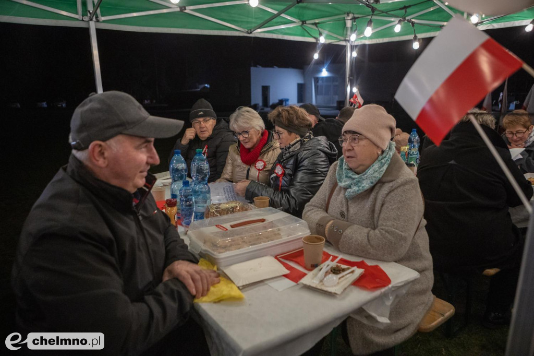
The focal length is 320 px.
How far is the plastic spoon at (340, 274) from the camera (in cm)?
147.3
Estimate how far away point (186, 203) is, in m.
2.49
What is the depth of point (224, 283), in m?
1.40
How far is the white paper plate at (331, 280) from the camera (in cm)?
147.0
